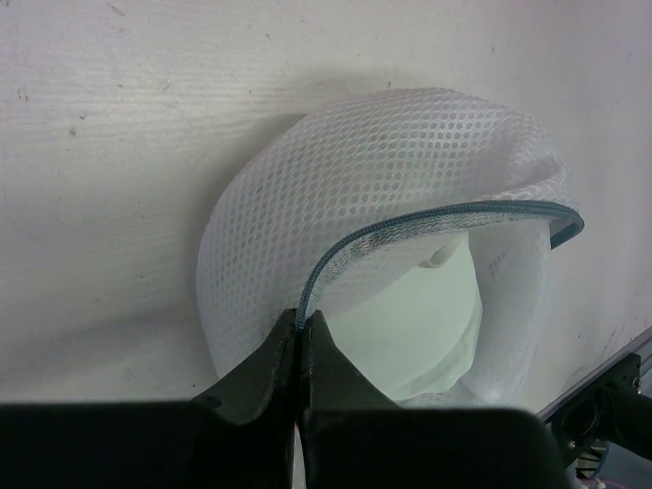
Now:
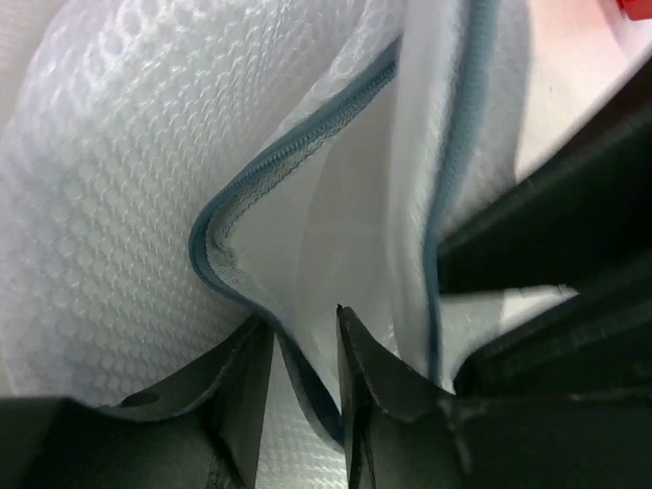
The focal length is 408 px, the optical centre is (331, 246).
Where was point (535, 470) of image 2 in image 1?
on the gripper
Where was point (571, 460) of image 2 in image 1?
on the gripper
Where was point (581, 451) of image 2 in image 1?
on the gripper
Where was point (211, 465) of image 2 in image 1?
on the gripper
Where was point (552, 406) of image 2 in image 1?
on the gripper
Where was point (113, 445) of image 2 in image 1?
on the gripper
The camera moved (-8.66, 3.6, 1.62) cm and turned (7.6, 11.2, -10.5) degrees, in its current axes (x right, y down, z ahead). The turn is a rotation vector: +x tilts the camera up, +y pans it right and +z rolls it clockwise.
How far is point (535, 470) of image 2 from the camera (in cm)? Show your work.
In image 1: it moves with the camera, so can't triangulate
Depth by eye ≈ 3.0 cm
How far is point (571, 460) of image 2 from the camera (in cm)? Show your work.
In image 1: it moves with the camera, so can't triangulate
Depth by eye ≈ 3.1 cm
